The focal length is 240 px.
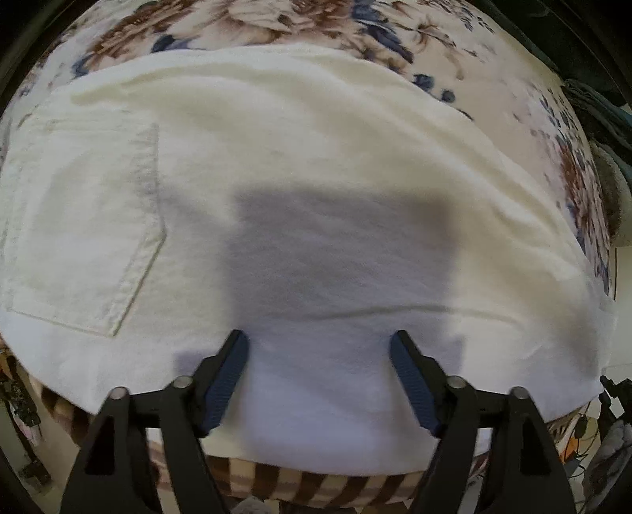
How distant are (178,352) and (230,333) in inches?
1.24

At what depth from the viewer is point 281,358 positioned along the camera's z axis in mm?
106

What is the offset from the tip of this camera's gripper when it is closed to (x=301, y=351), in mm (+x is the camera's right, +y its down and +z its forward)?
(-8, 4, -23)

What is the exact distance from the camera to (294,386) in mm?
105

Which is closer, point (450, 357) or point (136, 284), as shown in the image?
point (136, 284)

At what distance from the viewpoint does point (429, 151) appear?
10.9cm

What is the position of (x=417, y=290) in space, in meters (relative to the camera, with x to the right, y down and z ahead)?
(0.051, 0.012, 0.115)

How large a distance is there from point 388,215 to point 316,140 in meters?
0.053

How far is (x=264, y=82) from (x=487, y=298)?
18.1cm

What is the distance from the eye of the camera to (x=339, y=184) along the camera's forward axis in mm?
114

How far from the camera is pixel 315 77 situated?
4.13 inches

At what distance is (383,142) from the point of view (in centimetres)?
11.2

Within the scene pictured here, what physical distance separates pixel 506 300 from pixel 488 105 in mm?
174

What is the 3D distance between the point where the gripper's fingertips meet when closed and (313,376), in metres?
0.030

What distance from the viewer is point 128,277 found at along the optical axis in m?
0.095

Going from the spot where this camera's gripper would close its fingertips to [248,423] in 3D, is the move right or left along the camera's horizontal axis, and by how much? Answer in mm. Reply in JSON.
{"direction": "left", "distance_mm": 36}

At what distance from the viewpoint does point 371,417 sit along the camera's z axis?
4.35 inches

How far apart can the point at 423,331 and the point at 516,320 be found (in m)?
0.079

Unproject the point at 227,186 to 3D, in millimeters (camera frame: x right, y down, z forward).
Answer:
(-43, -39, 105)

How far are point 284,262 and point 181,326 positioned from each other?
2.37 inches

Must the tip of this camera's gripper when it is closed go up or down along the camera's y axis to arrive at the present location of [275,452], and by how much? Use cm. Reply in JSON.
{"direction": "down", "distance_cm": 6.6}

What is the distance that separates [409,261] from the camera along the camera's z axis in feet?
0.377

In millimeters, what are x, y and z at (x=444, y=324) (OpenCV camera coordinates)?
(70, 31, 117)
